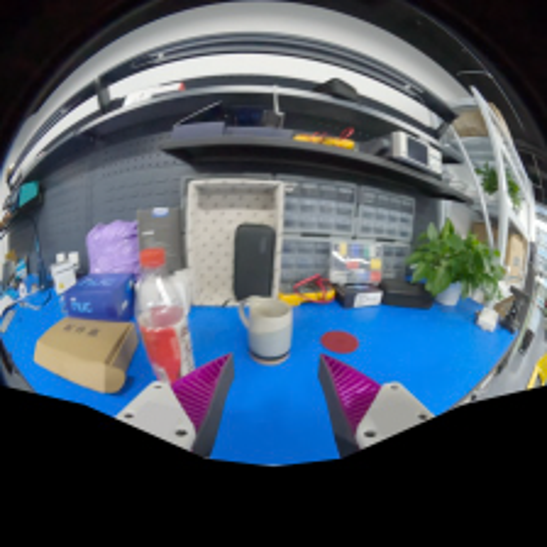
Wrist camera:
**For my depth test, please say which of the red disc and the purple bag is the farther object.**
the purple bag

**Measure the width of the white cup from the image.**
7.8 centimeters

**Now find how far the blue table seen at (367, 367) is from the blue box seen at (101, 296).**
61.1 centimeters

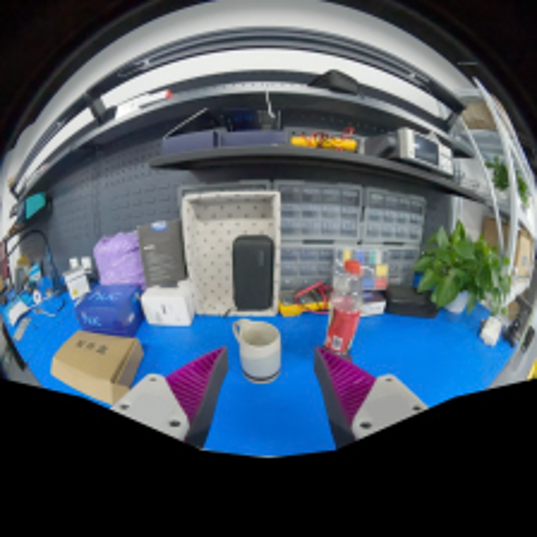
**Measure the width of the white mug from the image.**
6.8 centimeters

**Now find how far the white mug seen at (257, 351) is from the blue bench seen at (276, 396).**
10.6 centimeters

